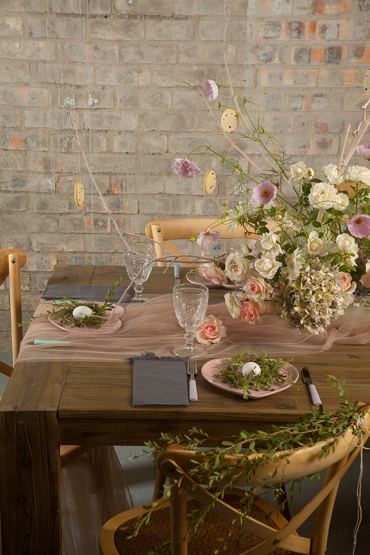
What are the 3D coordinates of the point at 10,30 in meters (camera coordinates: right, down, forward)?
(-0.83, -1.18, 2.48)

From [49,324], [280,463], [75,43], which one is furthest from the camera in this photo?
[75,43]

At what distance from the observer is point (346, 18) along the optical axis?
2494 mm

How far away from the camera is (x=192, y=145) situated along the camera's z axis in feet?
8.77

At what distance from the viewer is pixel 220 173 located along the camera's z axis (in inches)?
107

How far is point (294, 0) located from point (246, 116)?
0.58 m

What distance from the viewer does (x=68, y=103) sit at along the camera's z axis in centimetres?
257

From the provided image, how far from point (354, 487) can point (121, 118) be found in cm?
195

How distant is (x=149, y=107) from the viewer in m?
2.59

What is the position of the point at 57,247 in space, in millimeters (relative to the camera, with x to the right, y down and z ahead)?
(-681, -160, 2773)

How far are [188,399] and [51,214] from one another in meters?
1.89

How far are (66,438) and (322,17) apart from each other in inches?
91.6

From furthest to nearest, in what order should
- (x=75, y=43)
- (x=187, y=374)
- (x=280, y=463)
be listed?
(x=75, y=43)
(x=187, y=374)
(x=280, y=463)

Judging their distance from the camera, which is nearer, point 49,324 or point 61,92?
point 49,324

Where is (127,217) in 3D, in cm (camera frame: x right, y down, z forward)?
(-30, -32, 274)

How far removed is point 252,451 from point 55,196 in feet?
7.22

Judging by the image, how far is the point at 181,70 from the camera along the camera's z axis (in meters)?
2.55

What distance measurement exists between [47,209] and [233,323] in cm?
159

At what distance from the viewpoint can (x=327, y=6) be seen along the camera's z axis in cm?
248

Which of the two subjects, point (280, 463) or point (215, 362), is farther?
point (215, 362)

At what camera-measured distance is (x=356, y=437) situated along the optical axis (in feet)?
2.68

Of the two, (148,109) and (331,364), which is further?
(148,109)

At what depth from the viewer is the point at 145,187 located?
8.89ft
